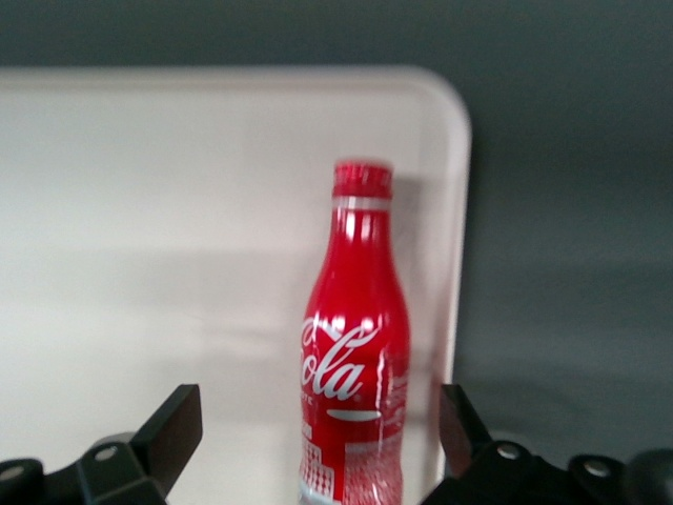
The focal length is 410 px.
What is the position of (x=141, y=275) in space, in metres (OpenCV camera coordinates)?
(-0.122, 0.013, 0.247)

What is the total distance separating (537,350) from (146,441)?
190mm

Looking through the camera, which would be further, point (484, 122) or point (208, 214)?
point (208, 214)

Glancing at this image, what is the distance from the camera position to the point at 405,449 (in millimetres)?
228

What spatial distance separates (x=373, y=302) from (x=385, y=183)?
0.179 feet

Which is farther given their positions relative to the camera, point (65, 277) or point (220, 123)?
point (65, 277)

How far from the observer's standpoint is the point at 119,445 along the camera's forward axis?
0.101 metres

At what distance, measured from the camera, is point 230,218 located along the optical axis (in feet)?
0.775

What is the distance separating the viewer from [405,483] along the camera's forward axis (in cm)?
22.7

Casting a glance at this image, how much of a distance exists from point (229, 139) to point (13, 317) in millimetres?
187

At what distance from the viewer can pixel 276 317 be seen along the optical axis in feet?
0.771

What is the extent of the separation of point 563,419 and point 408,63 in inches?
8.18

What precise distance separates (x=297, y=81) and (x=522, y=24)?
0.122 m

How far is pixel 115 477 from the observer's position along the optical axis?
86 millimetres

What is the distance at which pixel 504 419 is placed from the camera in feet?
0.719

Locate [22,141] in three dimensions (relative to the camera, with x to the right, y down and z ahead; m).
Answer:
(-0.202, -0.071, 0.254)

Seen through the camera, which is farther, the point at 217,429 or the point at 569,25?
the point at 217,429

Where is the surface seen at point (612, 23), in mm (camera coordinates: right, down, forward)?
(136, -115, 202)

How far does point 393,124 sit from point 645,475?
0.677ft

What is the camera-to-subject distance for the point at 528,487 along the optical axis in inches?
3.34

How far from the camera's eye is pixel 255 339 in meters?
0.238
